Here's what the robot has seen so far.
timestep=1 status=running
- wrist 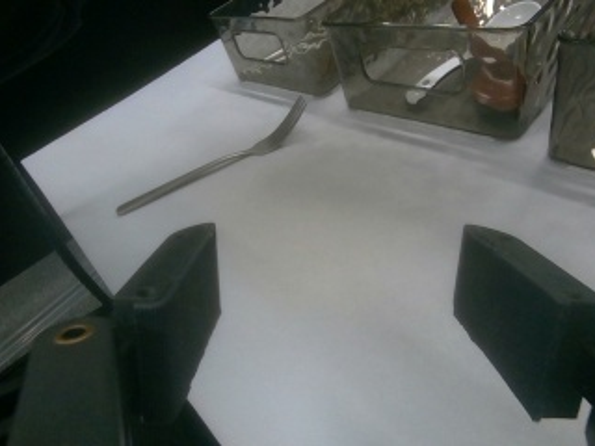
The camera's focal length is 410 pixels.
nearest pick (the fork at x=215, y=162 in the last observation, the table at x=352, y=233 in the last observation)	table
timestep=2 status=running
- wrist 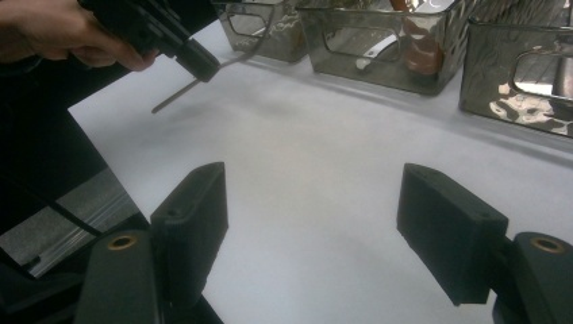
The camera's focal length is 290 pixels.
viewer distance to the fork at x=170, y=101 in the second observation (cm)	41
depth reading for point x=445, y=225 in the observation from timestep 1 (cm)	24
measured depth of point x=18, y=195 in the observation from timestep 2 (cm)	124
